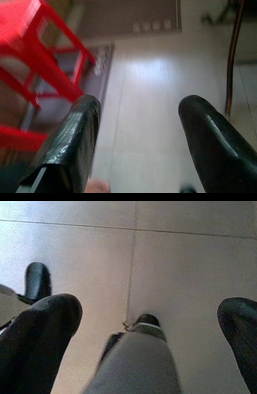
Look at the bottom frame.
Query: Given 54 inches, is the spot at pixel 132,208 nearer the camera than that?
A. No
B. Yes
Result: B.
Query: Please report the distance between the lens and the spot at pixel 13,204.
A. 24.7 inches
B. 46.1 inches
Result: A.
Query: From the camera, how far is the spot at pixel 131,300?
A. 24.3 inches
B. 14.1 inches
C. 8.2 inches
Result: A.
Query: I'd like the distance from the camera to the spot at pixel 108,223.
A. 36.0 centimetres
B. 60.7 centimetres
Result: B.
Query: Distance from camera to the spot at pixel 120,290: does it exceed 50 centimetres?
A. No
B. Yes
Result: B.
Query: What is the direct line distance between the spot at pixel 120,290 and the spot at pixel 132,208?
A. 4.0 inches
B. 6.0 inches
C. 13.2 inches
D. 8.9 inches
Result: D.
